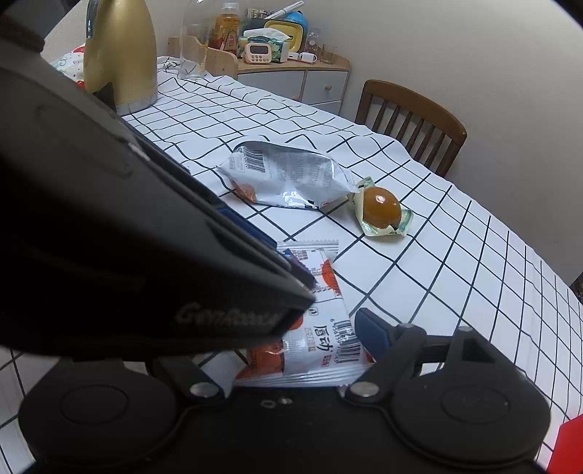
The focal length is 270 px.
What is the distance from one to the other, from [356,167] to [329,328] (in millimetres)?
253

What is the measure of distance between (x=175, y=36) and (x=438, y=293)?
899 mm

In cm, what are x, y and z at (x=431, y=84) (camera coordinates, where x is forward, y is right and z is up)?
(74.8, 52.7, 59.7)

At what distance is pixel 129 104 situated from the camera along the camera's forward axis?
1.166 feet

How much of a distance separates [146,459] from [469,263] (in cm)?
31.2

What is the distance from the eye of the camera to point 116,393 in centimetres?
4.7

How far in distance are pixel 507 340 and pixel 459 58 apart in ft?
3.116

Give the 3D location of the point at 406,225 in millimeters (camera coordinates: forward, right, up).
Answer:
(255, 121, 24)

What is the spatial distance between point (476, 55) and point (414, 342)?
1044 millimetres

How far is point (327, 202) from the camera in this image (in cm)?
24.5

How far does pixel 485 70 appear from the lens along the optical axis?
22.91 inches

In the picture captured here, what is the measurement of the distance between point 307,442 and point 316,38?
1181 millimetres

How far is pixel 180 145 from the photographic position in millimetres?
306

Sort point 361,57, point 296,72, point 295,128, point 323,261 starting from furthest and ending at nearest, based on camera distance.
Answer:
point 361,57
point 296,72
point 295,128
point 323,261

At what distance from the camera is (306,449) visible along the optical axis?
0.040 meters

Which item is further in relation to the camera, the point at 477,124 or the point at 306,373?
the point at 477,124

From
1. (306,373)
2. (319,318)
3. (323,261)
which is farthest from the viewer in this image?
(323,261)

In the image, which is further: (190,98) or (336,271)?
(190,98)

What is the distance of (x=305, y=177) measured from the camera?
0.248m

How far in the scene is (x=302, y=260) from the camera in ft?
0.562

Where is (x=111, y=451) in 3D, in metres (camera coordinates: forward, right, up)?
(0.031, -0.032, -0.037)

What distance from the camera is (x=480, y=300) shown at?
214 mm

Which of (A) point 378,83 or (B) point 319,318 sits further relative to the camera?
(A) point 378,83
